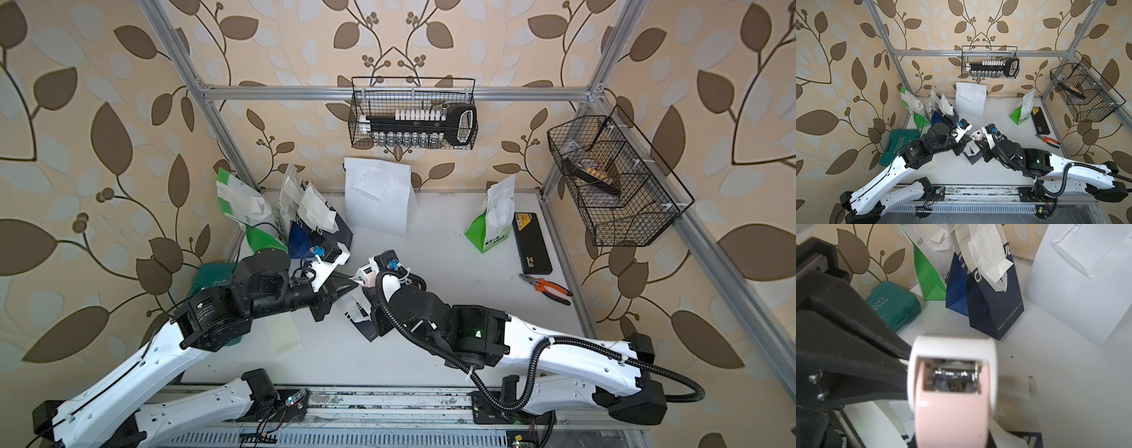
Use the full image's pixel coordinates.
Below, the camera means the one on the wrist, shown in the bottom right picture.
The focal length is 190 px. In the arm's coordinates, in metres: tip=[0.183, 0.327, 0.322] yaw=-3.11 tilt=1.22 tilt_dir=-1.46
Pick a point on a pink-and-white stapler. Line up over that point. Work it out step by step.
Pink-and-white stapler: at (952, 394)
Going straight down, the gripper lands at: (948, 434)
Error right in the picture ~ 0.010 m
Error up in the picture ~ 0.001 m
Picture right, in the arm's axes = (cos(yaw), sin(yaw)) = (cos(-3.11), sin(-3.11)) = (-1.000, -0.032)
Picture up, in the arm's axes = (-sin(yaw), cos(yaw)) = (0.032, -1.000)
Move = error right * picture right + error up * picture up = 0.010 * (-1.000, -0.032) + 0.001 * (0.032, -1.000) = (-0.010, -0.001) m
New position = tip + move = (0.183, 0.327) + (-0.010, -0.001) = (0.173, 0.326) m
Distance to move = sqrt((-0.010)**2 + (-0.001)**2) = 0.010 m
Lined up before the move (within 0.02 m)? 0.010 < 0.02, so yes
